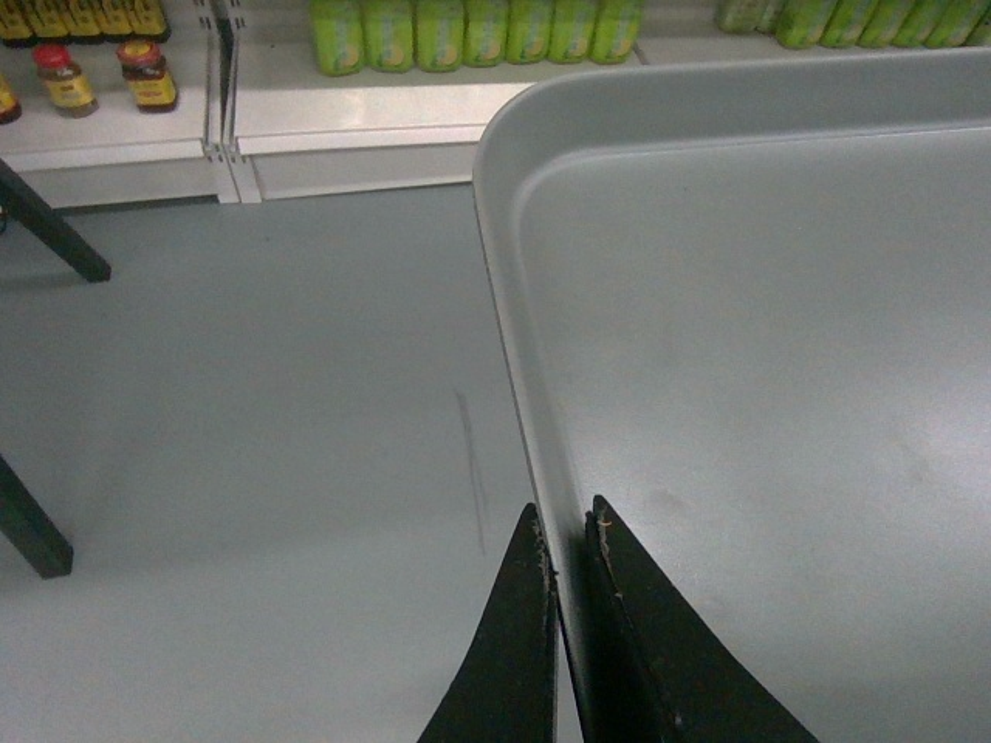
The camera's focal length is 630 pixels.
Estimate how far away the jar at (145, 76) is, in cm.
108.0
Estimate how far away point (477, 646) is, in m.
0.067
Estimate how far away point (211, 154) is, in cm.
118.1
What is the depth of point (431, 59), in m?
1.299
